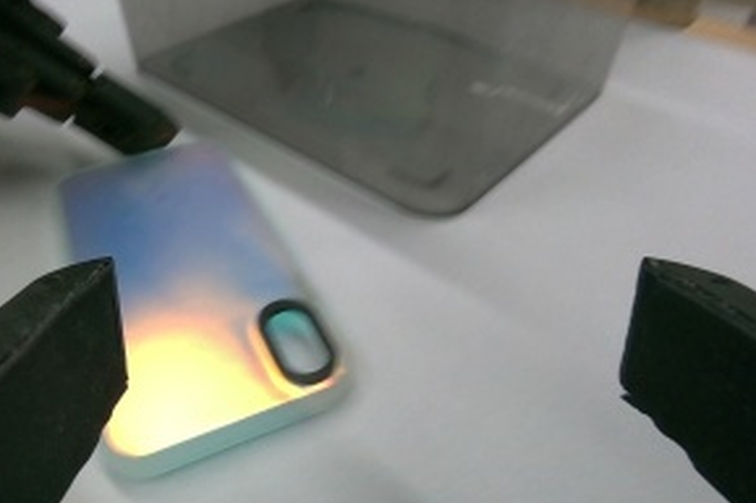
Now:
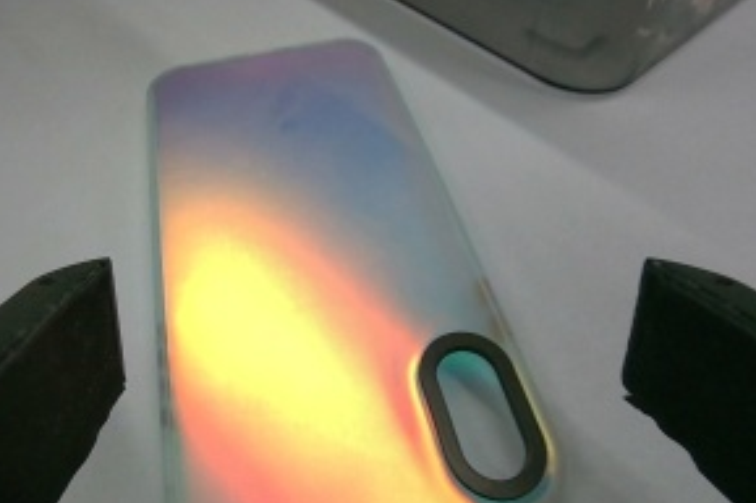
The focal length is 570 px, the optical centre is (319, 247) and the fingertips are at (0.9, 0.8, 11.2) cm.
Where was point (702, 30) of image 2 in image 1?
[522, 162]
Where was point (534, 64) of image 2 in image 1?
[397, 194]
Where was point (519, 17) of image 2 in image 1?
[386, 159]
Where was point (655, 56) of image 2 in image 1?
[488, 183]
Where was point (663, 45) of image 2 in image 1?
[493, 174]
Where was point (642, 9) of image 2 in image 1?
[475, 148]
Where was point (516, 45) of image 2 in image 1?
[384, 180]
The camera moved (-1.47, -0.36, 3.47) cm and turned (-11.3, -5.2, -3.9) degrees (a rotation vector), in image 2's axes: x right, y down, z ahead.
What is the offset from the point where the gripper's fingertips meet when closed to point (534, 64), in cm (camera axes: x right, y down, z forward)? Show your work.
Match in image 1: (397, 194)
Lens distortion: small
Without the rotation = (397, 194) rotated by (11.3, 5.2, 3.9) degrees = (462, 83)
Disparity in x = 462 - 534 = -72 px
Pixels from centre = 462 - 319 = 143 px
Depth = (focal length * move right - pixels from centre * move ahead) / disparity = (570 * (-1.47) - 143 * 3.47) / (-72) = (-837.9 - 496.21) / (-72) = -1334.11 / (-72) = 18.5 cm
Right of the camera = (x - centre x) * depth / focal length = (534 - 319) * 18.5 / 570 = 7.0 cm
Down from the camera = (y - centre y) * depth / focal length = (64 - 247) * 18.5 / 570 = -5.9 cm
From the fingertips = (right, down, depth) - fingertips = (7.0, -5.9, 18.5) - (0.9, 0.8, 11.2) = (6.1, -6.7, 7.3) cm
Would the fingertips close on that exact spot? no
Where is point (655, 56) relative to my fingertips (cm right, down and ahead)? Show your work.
Match in image 1: (488, 183)
Lens distortion: small
Without the rotation = (488, 183) rotated by (11.3, 5.2, 3.9) degrees = (563, 76)
Disparity in x = 563 - 655 = -92 px
Pixels from centre = 563 - 319 = 244 px
Depth = (focal length * move right - pixels from centre * move ahead) / disparity = (570 * (-1.47) - 244 * 3.47) / (-92) = (-837.9 - 846.68) / (-92) = -1684.58 / (-92) = 18.3 cm
Right of the camera = (x - centre x) * depth / focal length = (655 - 319) * 18.3 / 570 = 10.8 cm
Down from the camera = (y - centre y) * depth / focal length = (56 - 247) * 18.3 / 570 = -6.1 cm
From the fingertips = (right, down, depth) - fingertips = (10.8, -6.1, 18.3) - (0.9, 0.8, 11.2) = (9.9, -6.9, 7.1) cm
Would the fingertips close on that exact spot? no
